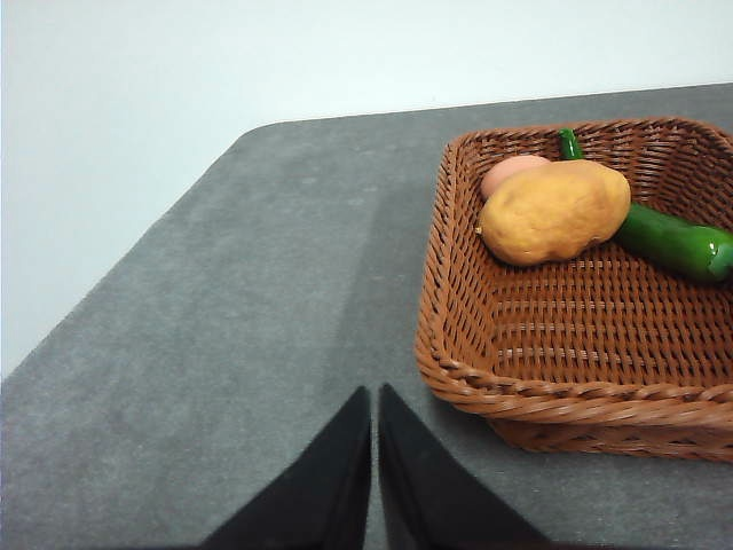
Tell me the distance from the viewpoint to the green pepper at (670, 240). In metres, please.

About 0.307 m.

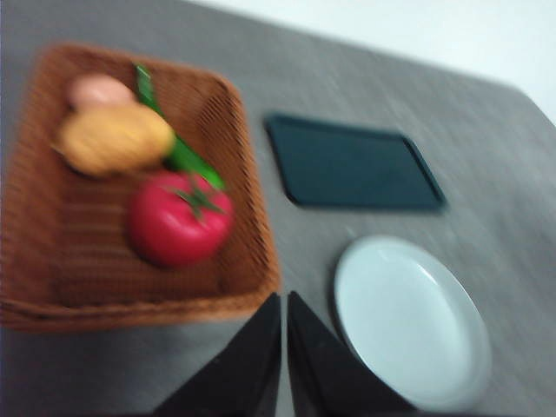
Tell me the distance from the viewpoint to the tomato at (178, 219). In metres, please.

About 0.297 m.

